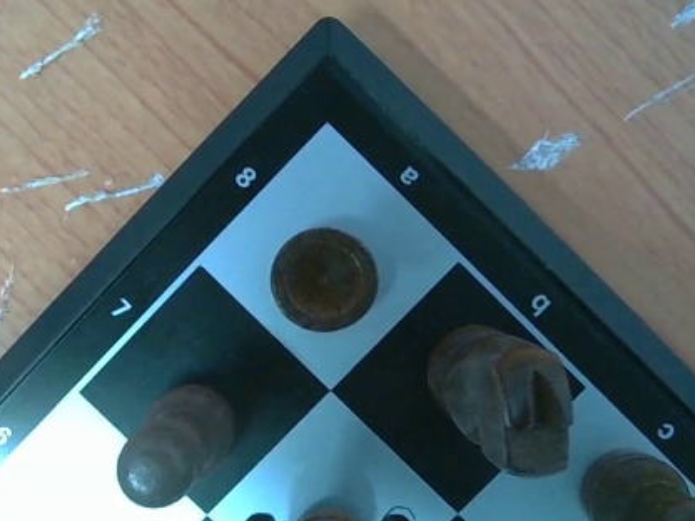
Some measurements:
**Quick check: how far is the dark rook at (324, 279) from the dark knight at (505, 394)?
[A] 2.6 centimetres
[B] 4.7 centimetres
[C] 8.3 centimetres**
A

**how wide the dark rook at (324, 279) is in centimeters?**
1.4 centimetres.

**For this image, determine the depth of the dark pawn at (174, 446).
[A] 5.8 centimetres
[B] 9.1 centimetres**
B

